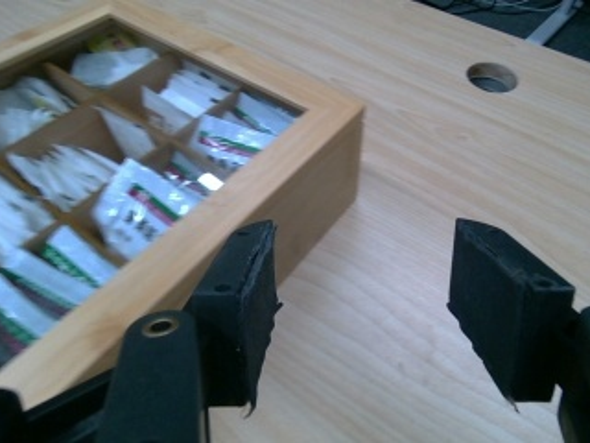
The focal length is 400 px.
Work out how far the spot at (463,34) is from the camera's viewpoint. Approximately 415 mm.
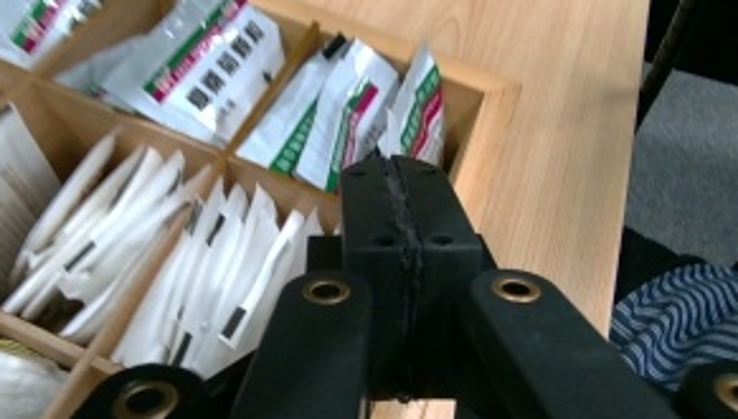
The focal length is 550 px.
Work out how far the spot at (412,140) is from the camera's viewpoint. Approximately 181 mm.
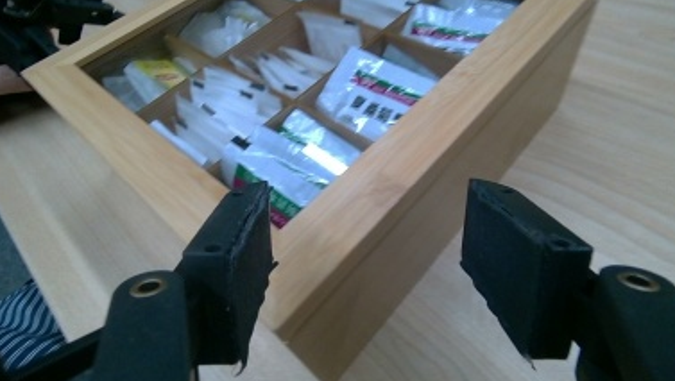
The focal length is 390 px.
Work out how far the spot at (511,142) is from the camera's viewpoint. Approximately 210 mm.
